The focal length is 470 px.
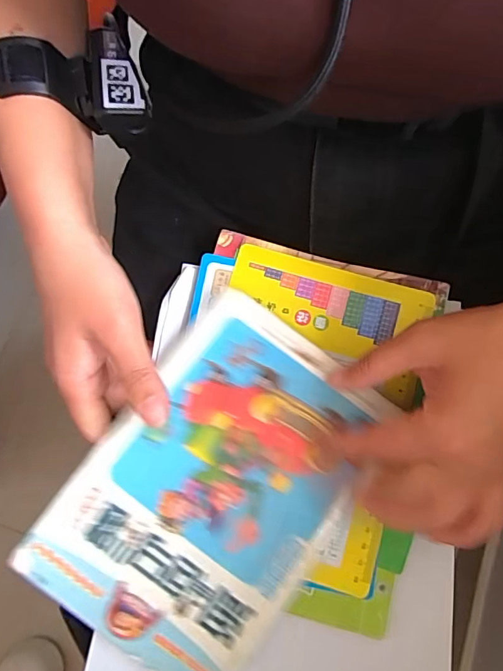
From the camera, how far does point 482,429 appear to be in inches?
8.99

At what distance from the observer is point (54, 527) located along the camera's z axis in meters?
0.298

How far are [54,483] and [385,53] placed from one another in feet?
2.945

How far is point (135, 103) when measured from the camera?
0.298 metres

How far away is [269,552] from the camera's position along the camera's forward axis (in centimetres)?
29.8

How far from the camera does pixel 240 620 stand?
0.969 ft

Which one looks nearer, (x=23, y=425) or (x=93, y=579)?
(x=93, y=579)

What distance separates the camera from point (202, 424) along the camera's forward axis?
0.308 m

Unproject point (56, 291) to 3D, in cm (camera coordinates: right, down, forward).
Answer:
(-11.0, -2.5, 27.8)

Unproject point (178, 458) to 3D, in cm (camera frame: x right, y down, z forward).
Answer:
(-4.5, 7.7, 30.5)

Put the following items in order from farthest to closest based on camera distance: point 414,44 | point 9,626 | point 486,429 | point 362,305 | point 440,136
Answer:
point 9,626
point 362,305
point 440,136
point 486,429
point 414,44

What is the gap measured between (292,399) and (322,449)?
37 mm

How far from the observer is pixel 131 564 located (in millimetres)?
297

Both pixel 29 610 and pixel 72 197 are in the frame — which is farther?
pixel 29 610

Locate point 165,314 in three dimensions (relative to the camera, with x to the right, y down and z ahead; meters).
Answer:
(-0.059, -0.015, 0.340)

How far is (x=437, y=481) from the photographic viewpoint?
9.78 inches

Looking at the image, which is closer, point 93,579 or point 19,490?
point 93,579

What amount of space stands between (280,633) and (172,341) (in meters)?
0.211

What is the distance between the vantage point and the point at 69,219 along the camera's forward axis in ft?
0.926

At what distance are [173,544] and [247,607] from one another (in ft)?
0.193

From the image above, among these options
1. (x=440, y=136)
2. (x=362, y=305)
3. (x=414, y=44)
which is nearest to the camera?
(x=414, y=44)

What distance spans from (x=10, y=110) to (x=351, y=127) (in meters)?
0.202

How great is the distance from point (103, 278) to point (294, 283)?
0.128 m
